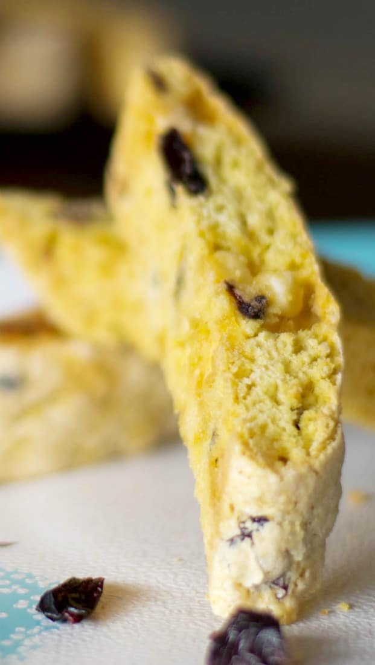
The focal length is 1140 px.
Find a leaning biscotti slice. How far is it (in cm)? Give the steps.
Position in the image: (230, 334)
Opposite edges: (166, 58), (294, 617)
Size in pixels = sqrt((294 - 166)^2 + (617 - 58)^2) = 573 px
Physical size: about 10.4 cm
Depth = focal length * physical size / size in pixels = 1140 * 10.4 / 573 = 20.7 cm
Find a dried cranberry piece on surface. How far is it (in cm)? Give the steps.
Position in the image: (72, 599)
Opposite edges: (38, 611), (102, 586)
Size in pixels = sqrt((102 - 38)^2 + (611 - 586)^2) = 69 px
Physical size: about 1.1 cm
Depth = focal length * physical size / size in pixels = 1140 * 1.1 / 69 = 18.2 cm
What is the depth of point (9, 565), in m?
0.206
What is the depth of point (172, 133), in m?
0.249
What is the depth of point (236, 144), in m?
0.252
